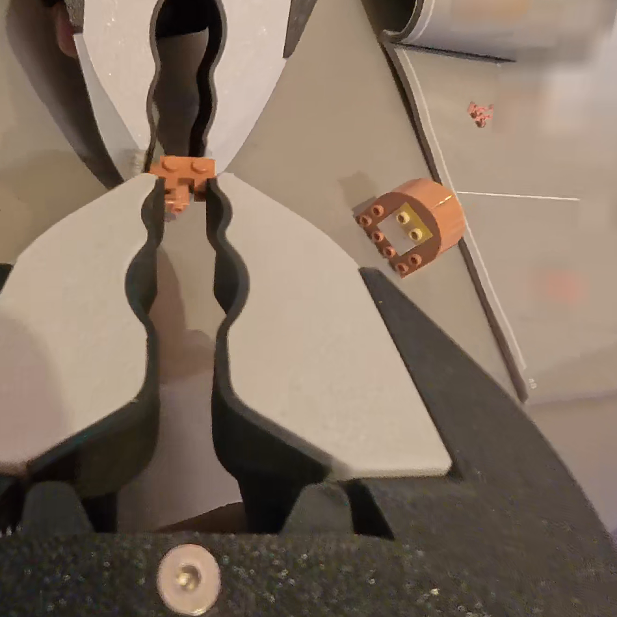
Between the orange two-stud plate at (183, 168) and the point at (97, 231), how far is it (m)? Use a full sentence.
Measured in 3D, the distance from the point at (97, 231) to the orange two-stud plate at (183, 168) is 0.046 m.
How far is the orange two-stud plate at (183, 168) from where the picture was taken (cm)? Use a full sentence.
Looking through the camera, the orange two-stud plate at (183, 168) is about 13.5 cm away.
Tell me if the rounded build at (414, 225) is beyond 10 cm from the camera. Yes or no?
yes
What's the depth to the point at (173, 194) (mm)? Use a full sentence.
In camera coordinates, the point at (173, 194) has a depth of 139 mm.
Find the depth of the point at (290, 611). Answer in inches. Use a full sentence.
The estimated depth of the point at (290, 611) from the camera is 2.1 in.
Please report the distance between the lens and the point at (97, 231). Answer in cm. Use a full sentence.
Along the camera's viewing axis, the point at (97, 231) is 9.6 cm out.
